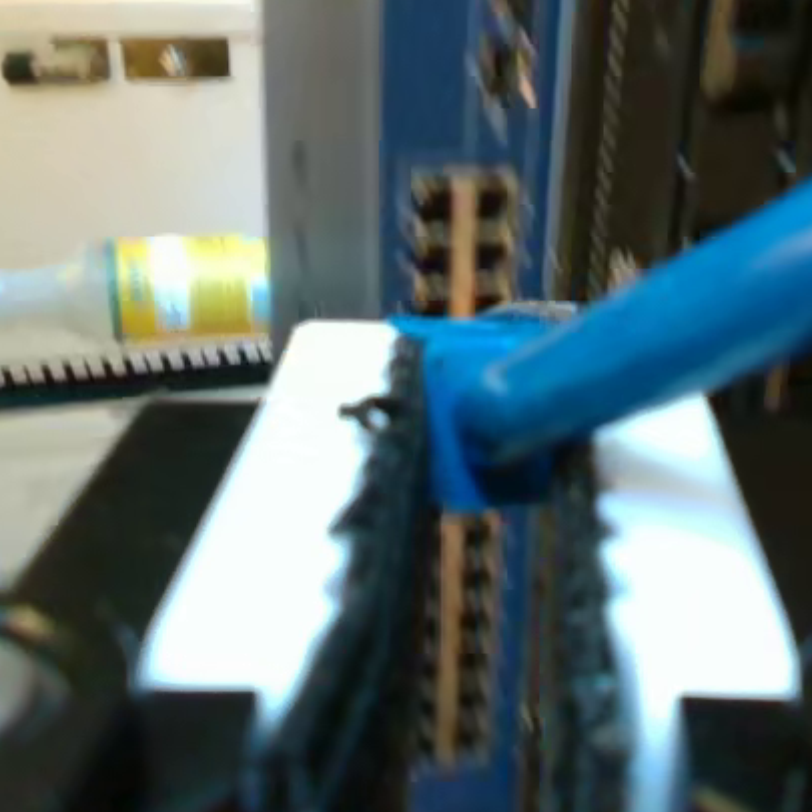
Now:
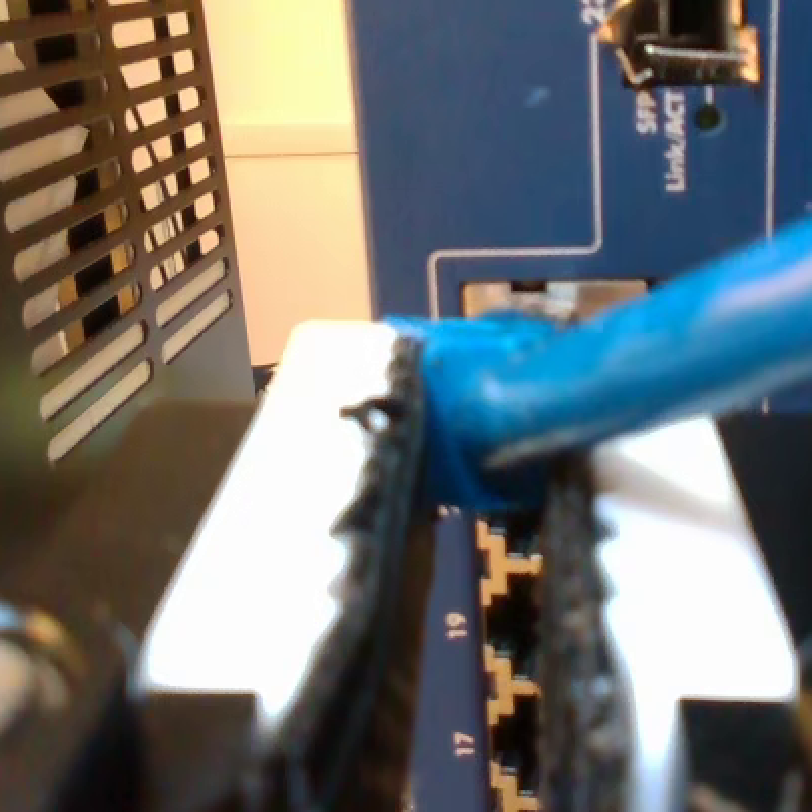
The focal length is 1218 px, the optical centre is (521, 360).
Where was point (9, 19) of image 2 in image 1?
out of view
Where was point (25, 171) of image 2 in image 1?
out of view
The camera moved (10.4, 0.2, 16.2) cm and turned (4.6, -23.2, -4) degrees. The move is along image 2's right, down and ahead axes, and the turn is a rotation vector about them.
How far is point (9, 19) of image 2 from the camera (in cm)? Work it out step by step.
In image 1: out of view, so can't triangulate
Depth ~ 34.8 cm
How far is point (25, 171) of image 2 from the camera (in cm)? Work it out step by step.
In image 1: out of view, so can't triangulate
Depth ~ 35.8 cm
